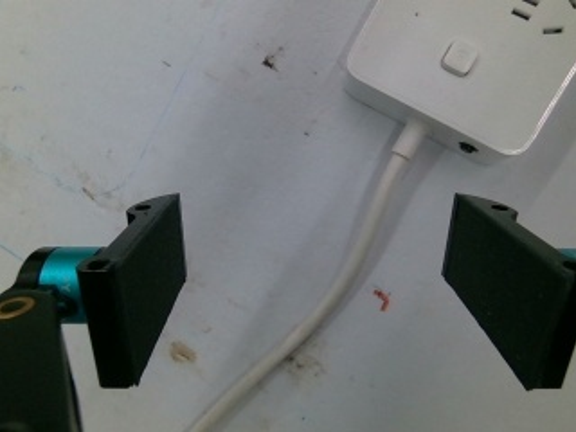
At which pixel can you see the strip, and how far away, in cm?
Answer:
x=483, y=62, 16.4 centimetres
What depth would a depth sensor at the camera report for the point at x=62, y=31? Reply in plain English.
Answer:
Looking through the camera, the point at x=62, y=31 is about 22.4 centimetres away.
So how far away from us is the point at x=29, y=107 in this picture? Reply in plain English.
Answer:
From the viewpoint of this photo, the point at x=29, y=107 is 22.8 centimetres away.
